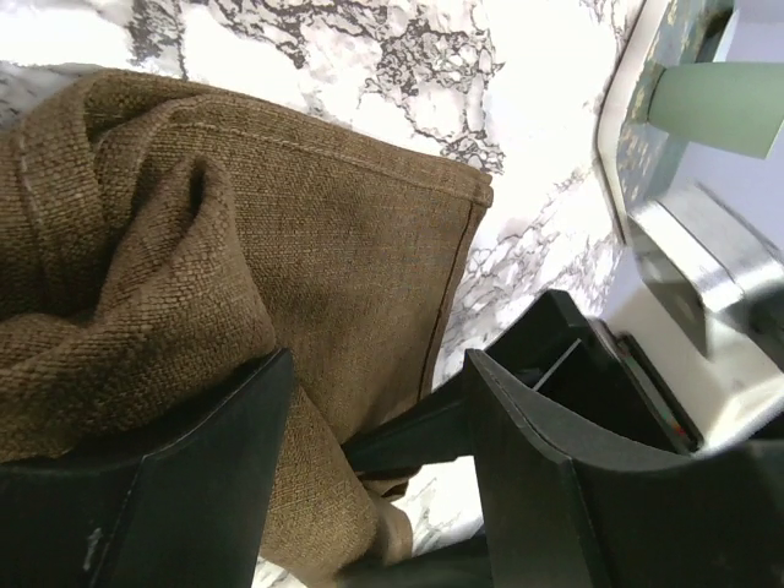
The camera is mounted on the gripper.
<question>how far is the brown cloth at (191,229) off the gripper centerline, left or right (cm)?</question>
<answer>3.6 left</answer>
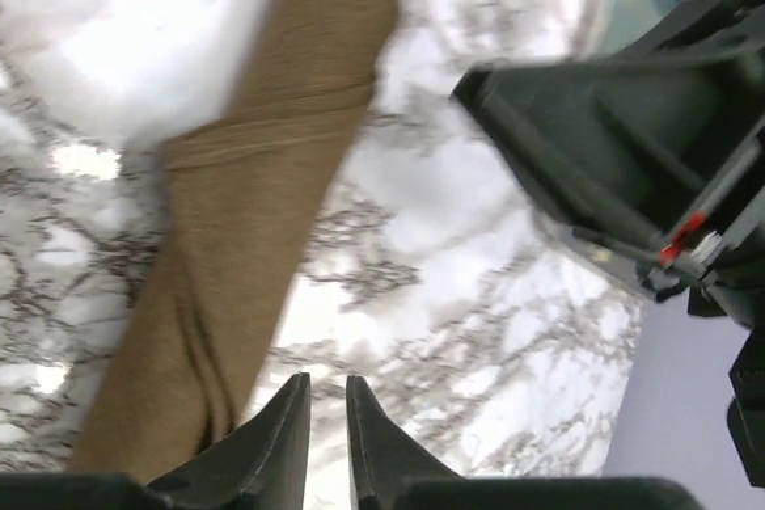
<question>how far is the brown cloth at (250,176) off the gripper centerline, left or right (cm)?</question>
<answer>3.1 left</answer>
